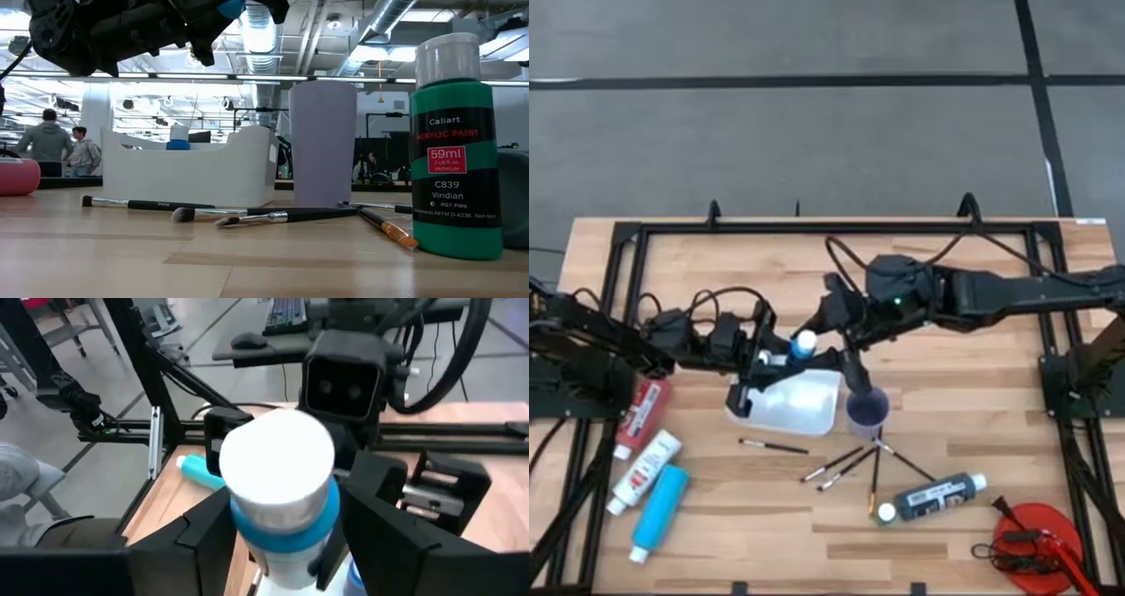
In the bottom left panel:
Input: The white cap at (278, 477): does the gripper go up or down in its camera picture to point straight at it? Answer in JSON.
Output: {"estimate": "up"}
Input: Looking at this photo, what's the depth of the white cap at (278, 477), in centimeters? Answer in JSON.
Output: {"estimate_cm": 6.5}
